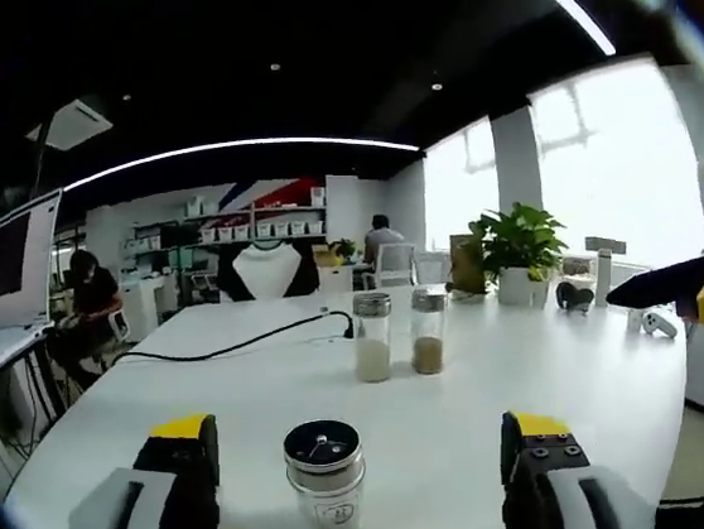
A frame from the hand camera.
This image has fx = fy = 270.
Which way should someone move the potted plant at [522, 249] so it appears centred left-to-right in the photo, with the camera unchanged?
left

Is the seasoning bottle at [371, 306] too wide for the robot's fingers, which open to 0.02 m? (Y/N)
Y

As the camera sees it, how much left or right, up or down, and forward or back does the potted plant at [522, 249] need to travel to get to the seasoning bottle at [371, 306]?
left by 0.536 m, then down by 0.181 m, then back by 0.425 m

